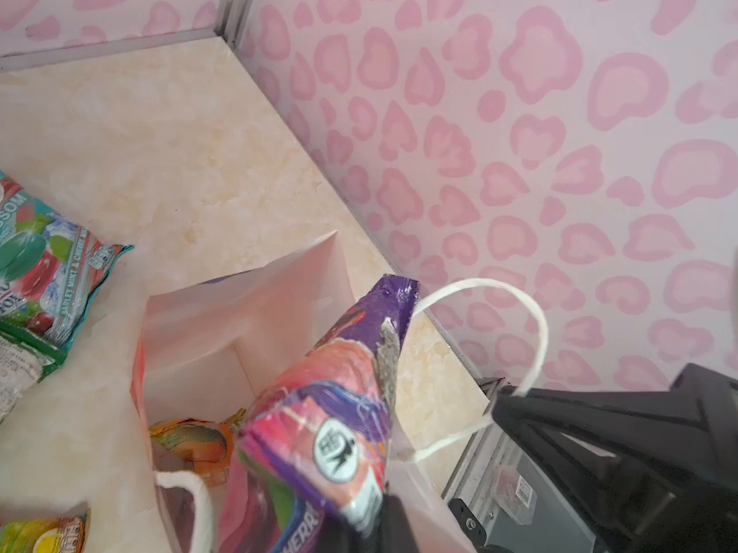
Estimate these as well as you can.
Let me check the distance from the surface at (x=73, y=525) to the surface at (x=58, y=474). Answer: about 4.7 cm
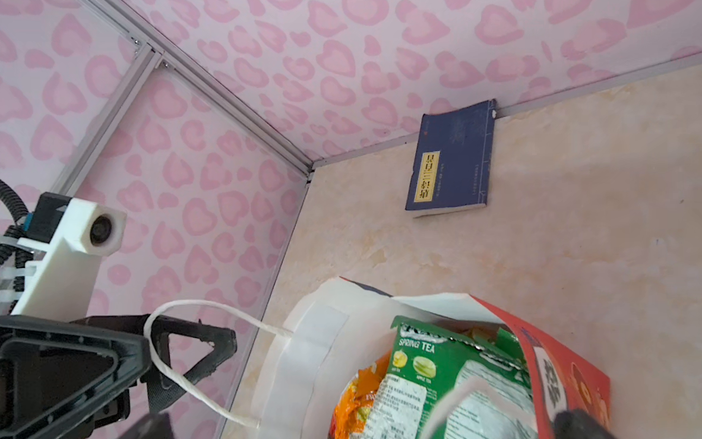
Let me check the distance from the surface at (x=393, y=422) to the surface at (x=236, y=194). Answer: about 69.1 cm
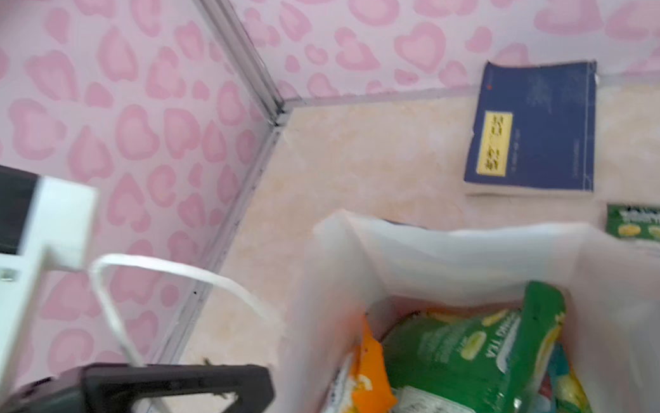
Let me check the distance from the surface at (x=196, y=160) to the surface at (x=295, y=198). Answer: about 18.2 cm
